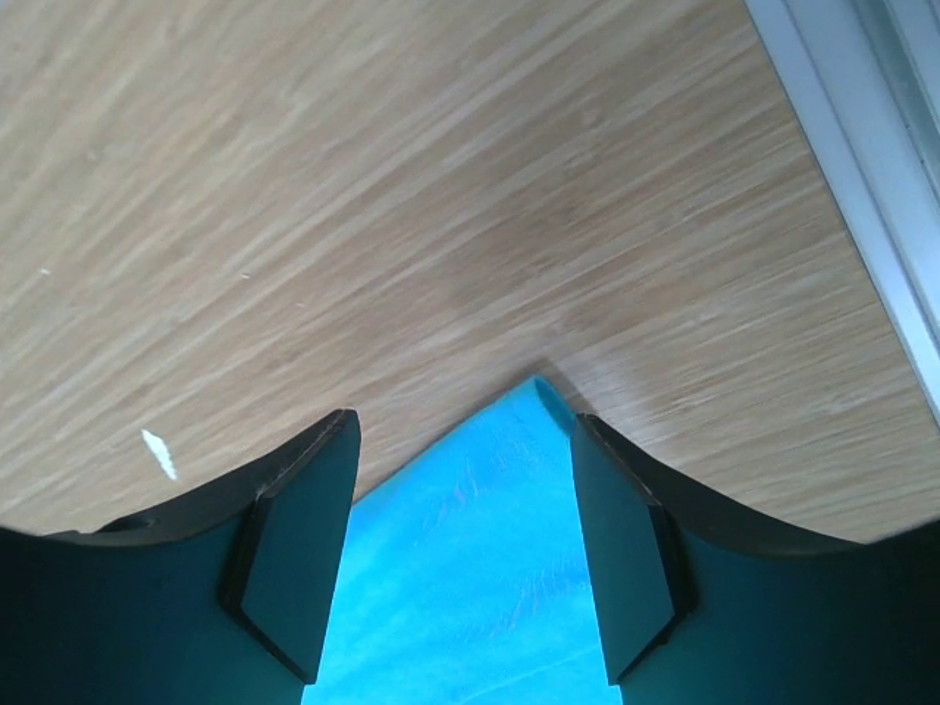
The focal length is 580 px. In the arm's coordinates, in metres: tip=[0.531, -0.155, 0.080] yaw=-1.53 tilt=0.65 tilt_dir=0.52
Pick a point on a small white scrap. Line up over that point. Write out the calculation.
Small white scrap: at (152, 439)
Spot straight below the gripper: (521, 354)
Error right in the picture ≈ -0.186 m
Error up in the picture ≈ -0.066 m
Picture right, in the arm's axes = (cos(yaw), sin(yaw)) = (cos(-1.53), sin(-1.53)) = (0.041, -0.999)
Picture up, in the arm's axes = (-sin(yaw), cos(yaw)) = (0.999, 0.041)
Move = error right × picture right + error up × picture up = -0.186 × (0.041, -0.999) + (-0.066) × (0.999, 0.041) = (-0.074, 0.183) m
Goal = tip + move = (0.531, -0.155) + (-0.074, 0.183) = (0.457, 0.028) m
Distance to move = √((-0.074)² + 0.183²) = 0.197 m
Already lined up (within 0.02 m)? 0.197 ≥ 0.02, so no
